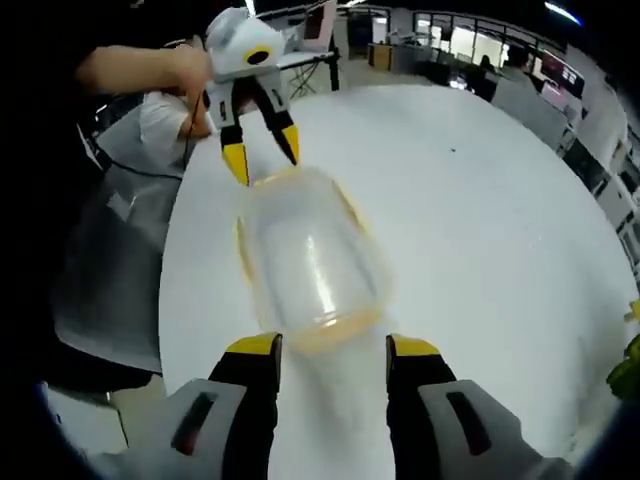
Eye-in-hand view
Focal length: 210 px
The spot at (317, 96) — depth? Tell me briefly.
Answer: The spot at (317, 96) has a depth from the camera of 0.606m.
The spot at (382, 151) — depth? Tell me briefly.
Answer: The spot at (382, 151) has a depth from the camera of 0.368m.
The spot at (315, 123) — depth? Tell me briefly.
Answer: The spot at (315, 123) has a depth from the camera of 0.466m.
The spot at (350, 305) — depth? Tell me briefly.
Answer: The spot at (350, 305) has a depth from the camera of 0.220m.
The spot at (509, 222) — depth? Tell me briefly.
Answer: The spot at (509, 222) has a depth from the camera of 0.249m.
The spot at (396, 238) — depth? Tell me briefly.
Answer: The spot at (396, 238) has a depth from the camera of 0.259m.
